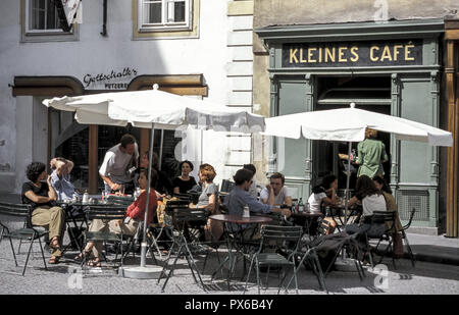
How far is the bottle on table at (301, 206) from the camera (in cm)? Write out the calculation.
Endpoints: (301, 197), (301, 212)
Physical size ≈ 22.3 cm
Size in pixels = 212 - 197 = 15 px
Focal length ≈ 840 px
Distance = focal length * physical size / size in pixels = 840 * 22.3 / 15 = 1248.8 cm
